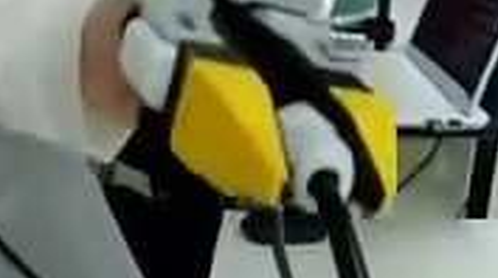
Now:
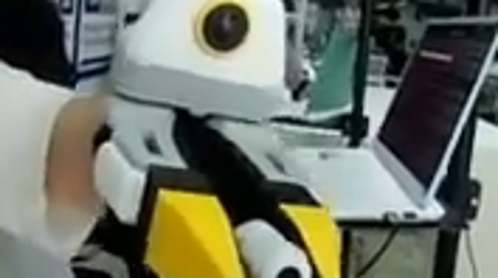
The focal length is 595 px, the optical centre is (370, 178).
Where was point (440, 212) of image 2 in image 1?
[484, 119]
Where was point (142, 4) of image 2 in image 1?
out of view
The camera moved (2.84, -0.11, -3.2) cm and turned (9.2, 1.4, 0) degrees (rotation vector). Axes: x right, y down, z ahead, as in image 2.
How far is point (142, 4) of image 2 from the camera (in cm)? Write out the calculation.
Same point in image 1: out of view, so can't triangulate
Depth ~ 24.8 cm
